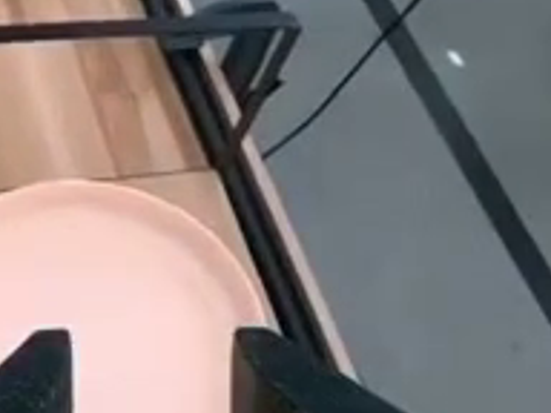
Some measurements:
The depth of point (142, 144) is 64 centimeters.
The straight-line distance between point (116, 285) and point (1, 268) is 6 centimeters.
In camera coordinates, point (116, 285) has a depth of 51 centimeters.
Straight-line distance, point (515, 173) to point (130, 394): 174 centimeters.
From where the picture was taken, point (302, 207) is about 184 centimeters away.
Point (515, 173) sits 212 centimeters from the camera.
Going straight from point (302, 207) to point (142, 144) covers 121 centimeters.
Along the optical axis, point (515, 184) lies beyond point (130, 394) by 162 centimeters.
